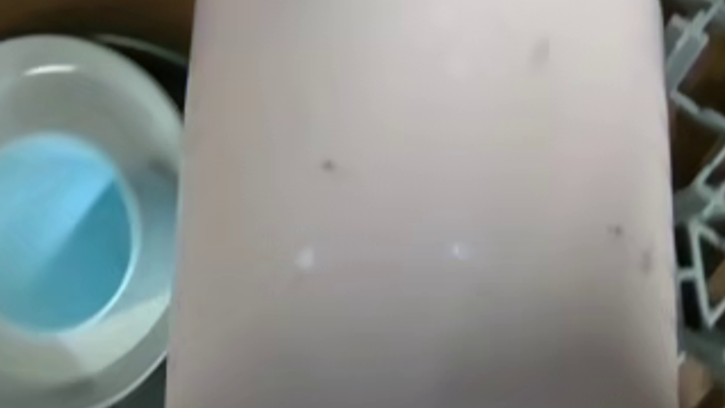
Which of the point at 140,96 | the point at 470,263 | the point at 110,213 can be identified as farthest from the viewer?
the point at 140,96

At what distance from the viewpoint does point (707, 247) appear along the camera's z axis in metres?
0.295

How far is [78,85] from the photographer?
38.0cm

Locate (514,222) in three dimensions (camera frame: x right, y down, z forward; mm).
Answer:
(15, 2, 72)

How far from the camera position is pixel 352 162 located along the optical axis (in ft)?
0.240

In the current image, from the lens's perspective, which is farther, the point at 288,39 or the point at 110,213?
the point at 110,213

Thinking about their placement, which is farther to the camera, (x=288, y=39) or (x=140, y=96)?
(x=140, y=96)

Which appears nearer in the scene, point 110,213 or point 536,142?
point 536,142

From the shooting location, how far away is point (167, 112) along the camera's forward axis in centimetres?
35.8

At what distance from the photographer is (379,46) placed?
0.248ft

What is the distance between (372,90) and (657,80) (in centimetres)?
3.9

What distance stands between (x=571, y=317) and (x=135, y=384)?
12.60 inches

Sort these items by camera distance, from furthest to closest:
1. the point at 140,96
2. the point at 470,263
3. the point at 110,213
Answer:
the point at 140,96, the point at 110,213, the point at 470,263

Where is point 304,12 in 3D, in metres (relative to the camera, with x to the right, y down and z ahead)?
(-0.006, -0.020, 0.079)

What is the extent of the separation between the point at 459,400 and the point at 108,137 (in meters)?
0.340

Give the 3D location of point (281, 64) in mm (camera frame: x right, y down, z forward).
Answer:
(-8, -15, 78)

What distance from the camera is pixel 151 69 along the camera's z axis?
14.14 inches

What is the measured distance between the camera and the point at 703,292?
0.951 feet

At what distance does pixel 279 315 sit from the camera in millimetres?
73

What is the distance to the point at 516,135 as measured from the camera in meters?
0.074

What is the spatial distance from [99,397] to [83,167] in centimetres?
13.0
